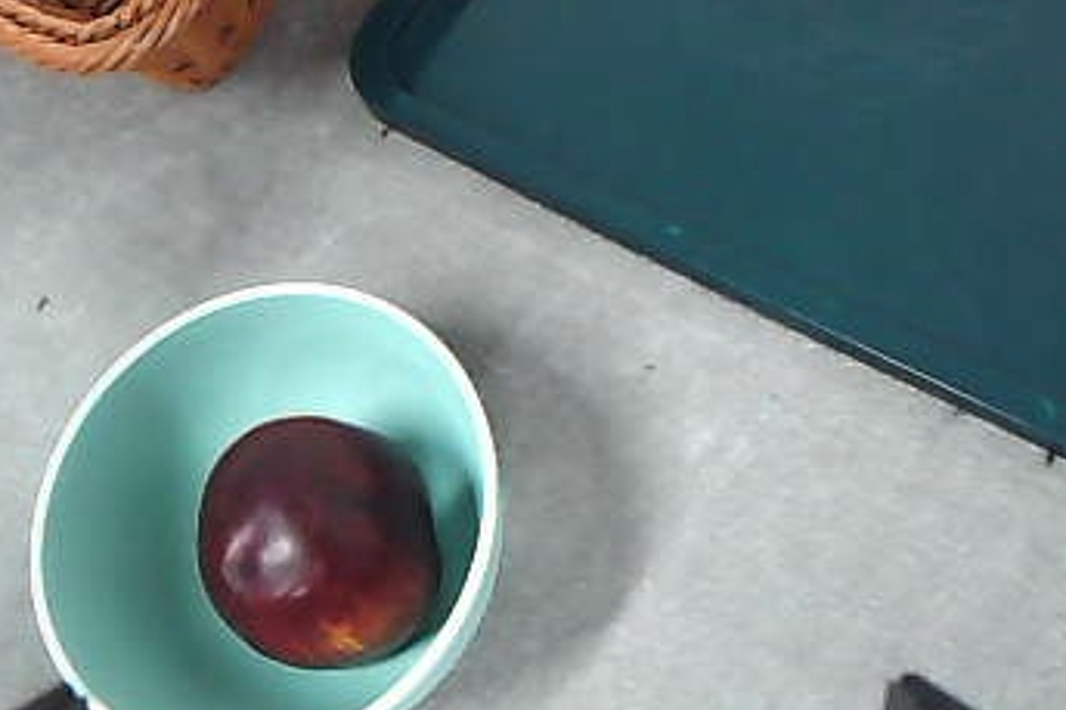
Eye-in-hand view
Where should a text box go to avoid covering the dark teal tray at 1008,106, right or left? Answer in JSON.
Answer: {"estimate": "left"}
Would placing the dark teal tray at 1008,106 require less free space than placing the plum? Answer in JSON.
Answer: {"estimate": "no"}
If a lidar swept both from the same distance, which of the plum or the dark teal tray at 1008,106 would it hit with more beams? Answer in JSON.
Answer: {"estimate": "the dark teal tray"}
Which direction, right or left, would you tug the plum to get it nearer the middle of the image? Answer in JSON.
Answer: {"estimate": "right"}
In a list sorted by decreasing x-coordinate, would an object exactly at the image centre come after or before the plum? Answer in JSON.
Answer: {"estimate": "before"}
